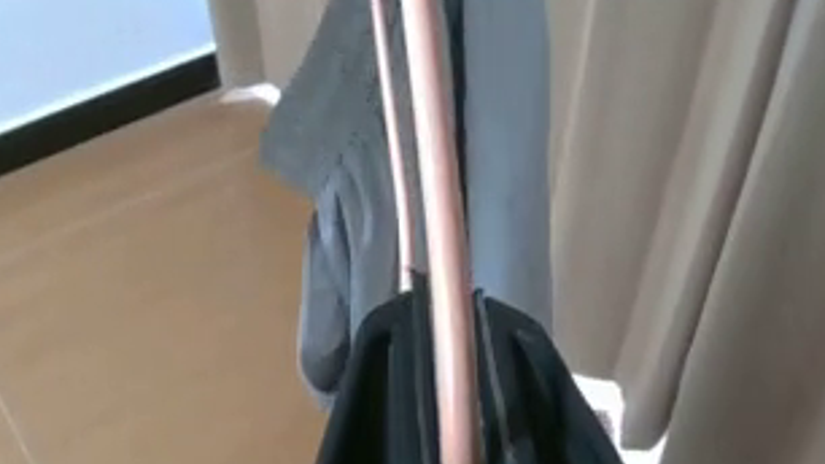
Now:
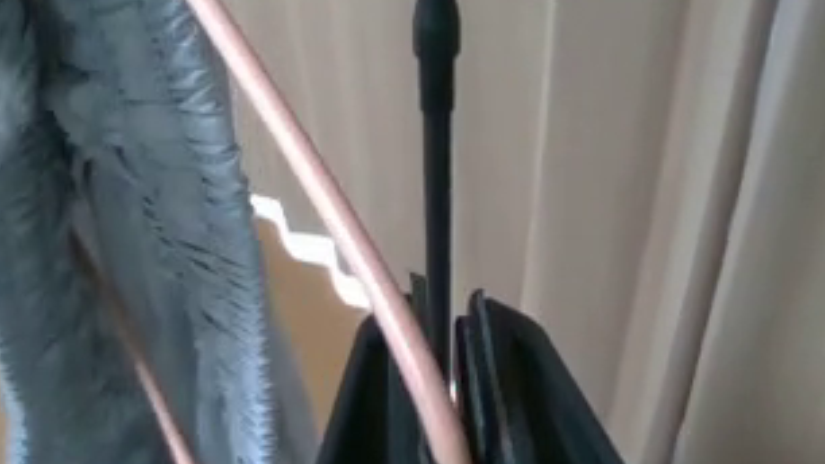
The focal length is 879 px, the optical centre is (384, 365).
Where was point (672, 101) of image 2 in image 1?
[713, 36]
